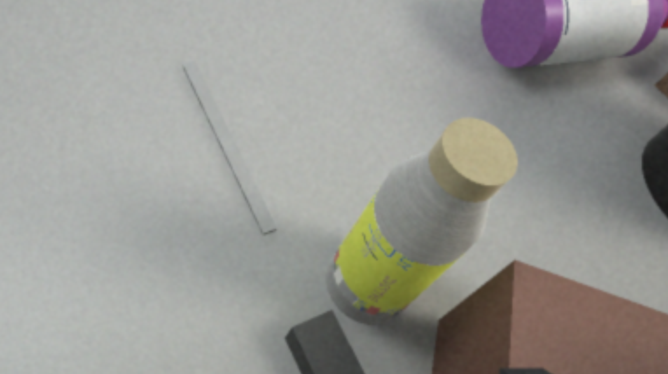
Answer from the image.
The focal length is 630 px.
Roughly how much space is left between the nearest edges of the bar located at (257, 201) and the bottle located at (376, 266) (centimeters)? 3.4
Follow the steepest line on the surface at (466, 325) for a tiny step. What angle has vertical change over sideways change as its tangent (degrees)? 90
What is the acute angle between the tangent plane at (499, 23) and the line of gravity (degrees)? 0
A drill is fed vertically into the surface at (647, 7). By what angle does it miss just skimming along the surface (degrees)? 52
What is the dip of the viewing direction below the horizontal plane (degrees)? 56
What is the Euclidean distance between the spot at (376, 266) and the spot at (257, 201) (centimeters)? 9.3
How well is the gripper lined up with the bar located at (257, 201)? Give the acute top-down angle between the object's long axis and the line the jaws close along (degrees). 64
